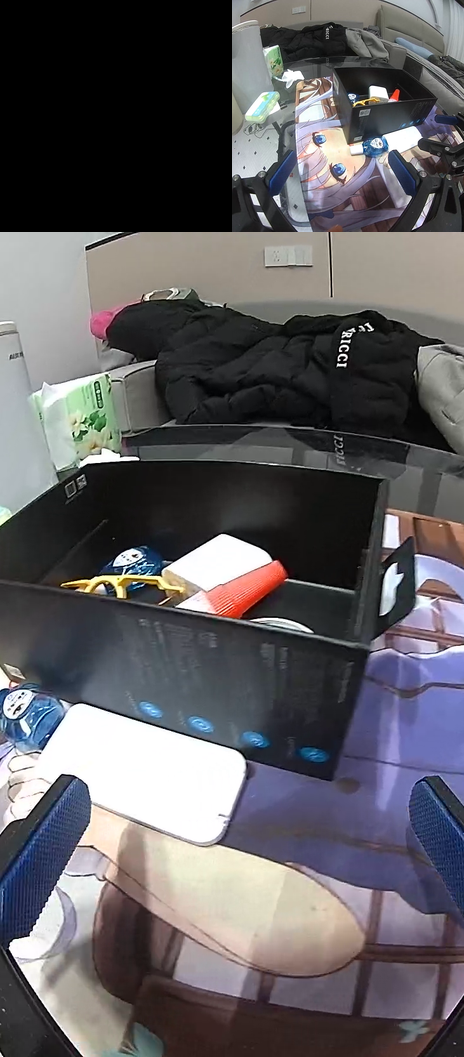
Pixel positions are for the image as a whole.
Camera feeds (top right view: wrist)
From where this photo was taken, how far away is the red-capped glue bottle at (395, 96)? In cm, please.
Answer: 20.4 cm
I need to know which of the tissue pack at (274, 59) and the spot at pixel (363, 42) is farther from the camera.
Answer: the spot at pixel (363, 42)
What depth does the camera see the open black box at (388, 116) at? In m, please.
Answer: 0.141 m
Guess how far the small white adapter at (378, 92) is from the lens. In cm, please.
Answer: 22.2 cm
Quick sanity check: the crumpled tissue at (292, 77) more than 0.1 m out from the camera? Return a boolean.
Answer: true
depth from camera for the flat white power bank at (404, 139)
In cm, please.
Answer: 16.9 cm
